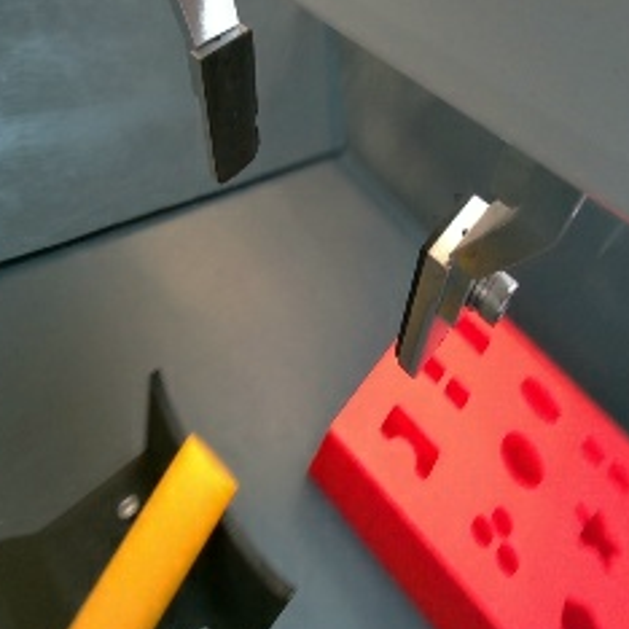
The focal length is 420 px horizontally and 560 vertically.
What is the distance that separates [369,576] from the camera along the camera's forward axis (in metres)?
0.300

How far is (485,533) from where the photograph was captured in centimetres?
29.7

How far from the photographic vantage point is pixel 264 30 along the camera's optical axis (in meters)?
0.511

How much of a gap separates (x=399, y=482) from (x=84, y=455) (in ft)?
0.699

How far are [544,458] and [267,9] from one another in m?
0.474

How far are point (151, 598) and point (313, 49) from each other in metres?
0.530

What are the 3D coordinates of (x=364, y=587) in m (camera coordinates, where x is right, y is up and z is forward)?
(0.035, -0.144, 0.294)

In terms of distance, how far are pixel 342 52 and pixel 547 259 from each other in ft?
1.108

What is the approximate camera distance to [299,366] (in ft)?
1.238

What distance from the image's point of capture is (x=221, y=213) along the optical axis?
45.0 centimetres

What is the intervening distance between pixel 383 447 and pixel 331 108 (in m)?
0.412

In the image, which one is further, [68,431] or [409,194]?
[409,194]

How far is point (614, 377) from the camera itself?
0.474m

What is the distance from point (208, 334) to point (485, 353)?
25.4 centimetres

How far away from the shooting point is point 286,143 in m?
0.532

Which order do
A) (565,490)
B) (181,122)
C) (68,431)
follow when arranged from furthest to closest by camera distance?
(181,122) > (565,490) > (68,431)

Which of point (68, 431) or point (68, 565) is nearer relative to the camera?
point (68, 565)

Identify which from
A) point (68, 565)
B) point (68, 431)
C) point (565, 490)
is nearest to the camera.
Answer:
point (68, 565)

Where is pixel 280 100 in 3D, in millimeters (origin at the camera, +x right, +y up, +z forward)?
(-42, 201, 526)

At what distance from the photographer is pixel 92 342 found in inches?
12.47

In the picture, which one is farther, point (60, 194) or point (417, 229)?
point (417, 229)

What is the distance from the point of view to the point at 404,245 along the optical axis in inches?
21.22

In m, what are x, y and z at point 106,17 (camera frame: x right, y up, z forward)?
(-0.191, 0.205, 0.376)
